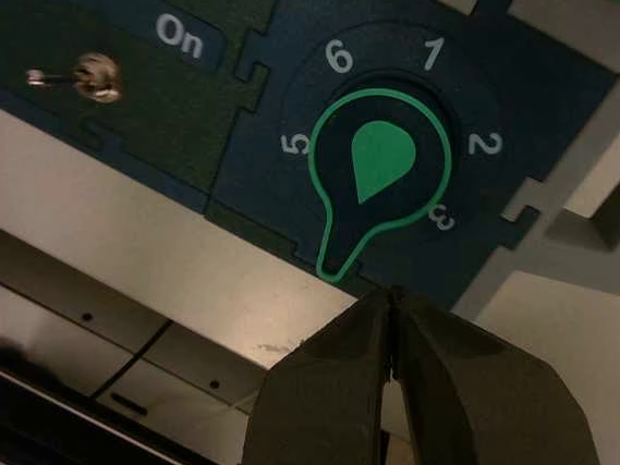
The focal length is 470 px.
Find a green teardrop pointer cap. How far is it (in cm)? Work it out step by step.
Pixel: (380, 154)
Edge pixels: (315, 187), (449, 177)
Size in the image = √((449 − 315)² + (187 − 177)²) = 134 px
Real size ≈ 3.9 cm
Depth = focal length × real size ÷ size in the image = 470 × 3.9 ÷ 134 = 13.7 cm
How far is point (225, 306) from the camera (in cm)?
31.1
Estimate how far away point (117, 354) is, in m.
0.467
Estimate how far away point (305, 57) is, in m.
0.144
